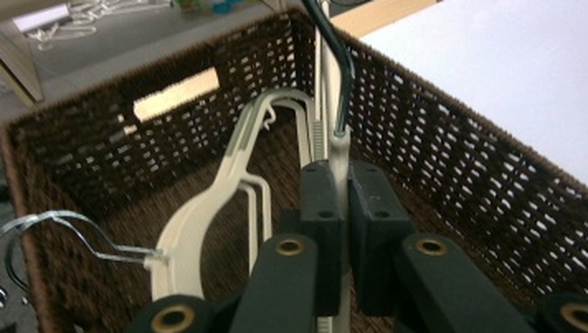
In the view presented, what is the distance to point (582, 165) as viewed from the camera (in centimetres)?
26.9

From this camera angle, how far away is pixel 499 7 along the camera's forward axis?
38.6cm

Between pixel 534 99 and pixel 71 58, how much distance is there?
5.011 ft

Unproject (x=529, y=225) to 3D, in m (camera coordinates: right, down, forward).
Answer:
(0.170, 0.042, 0.251)

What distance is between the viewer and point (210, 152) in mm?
383

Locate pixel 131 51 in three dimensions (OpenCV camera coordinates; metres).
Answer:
(-0.612, -0.433, 1.371)

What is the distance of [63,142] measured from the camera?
0.311m

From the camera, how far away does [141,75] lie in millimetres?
316

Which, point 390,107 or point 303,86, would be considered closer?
point 390,107

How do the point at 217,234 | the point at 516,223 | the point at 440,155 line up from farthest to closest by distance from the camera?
the point at 217,234 > the point at 440,155 > the point at 516,223

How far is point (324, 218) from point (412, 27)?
428mm

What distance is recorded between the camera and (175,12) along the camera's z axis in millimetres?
1458

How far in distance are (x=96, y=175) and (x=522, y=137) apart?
38.5cm

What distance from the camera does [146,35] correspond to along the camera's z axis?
55.28 inches

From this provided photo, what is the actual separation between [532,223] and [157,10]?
153.0 centimetres

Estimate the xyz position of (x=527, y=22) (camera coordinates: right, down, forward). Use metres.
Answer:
(0.243, -0.150, 0.358)

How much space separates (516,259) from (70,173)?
1.245 ft

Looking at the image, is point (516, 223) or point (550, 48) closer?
point (516, 223)

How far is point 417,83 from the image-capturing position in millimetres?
295

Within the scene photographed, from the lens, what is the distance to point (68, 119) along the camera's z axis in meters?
0.306

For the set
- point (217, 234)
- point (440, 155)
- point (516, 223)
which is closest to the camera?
point (516, 223)

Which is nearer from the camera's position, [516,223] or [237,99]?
[516,223]

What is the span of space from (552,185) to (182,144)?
0.316 meters
